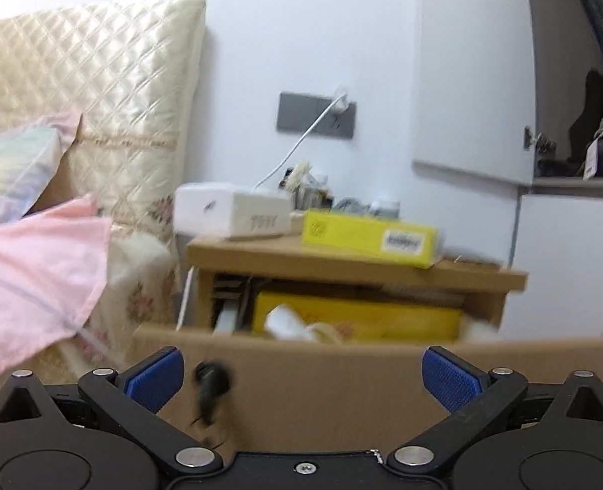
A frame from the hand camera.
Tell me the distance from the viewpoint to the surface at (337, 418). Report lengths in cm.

20.8 cm from the camera.

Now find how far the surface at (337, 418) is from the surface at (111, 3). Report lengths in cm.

About 84.8 cm apart.

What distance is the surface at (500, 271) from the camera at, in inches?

Roughly 15.7 in.

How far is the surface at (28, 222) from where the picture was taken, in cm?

It's about 35.1 cm away.

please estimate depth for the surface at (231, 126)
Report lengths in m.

0.768 m.

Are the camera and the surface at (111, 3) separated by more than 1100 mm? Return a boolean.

False

